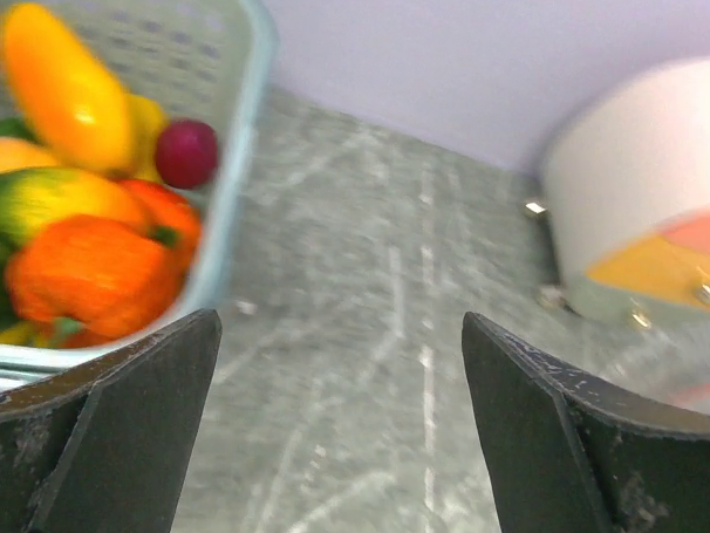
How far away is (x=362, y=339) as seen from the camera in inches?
16.89

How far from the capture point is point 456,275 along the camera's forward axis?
1.653ft

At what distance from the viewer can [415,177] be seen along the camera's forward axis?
54.6cm

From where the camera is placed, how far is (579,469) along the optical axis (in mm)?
76

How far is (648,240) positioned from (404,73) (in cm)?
29.1

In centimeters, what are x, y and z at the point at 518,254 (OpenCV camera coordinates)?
(19.8, -1.4, 55.3)

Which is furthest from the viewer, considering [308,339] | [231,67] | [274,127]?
[274,127]

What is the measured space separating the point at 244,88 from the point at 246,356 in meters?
0.21

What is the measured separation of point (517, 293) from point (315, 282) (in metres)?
0.24

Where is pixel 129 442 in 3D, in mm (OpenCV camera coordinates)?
(-47, 37, 95)

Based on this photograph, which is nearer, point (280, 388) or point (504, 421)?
point (504, 421)

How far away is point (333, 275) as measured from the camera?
0.45 meters

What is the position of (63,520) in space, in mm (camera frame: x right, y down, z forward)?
(-47, 41, 74)

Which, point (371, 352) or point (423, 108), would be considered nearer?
point (371, 352)

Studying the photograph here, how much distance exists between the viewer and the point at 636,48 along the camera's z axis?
44.4cm

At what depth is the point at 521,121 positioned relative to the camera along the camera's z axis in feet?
1.77

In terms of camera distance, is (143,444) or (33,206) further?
(33,206)

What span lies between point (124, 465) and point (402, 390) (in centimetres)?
34.8

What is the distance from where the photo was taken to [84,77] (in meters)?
0.30

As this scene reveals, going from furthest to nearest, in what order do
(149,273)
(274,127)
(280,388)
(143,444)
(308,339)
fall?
(274,127), (308,339), (280,388), (149,273), (143,444)

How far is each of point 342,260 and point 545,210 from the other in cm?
27.8

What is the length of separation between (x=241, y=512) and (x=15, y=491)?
1.014 feet

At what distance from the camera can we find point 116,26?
33.9 cm
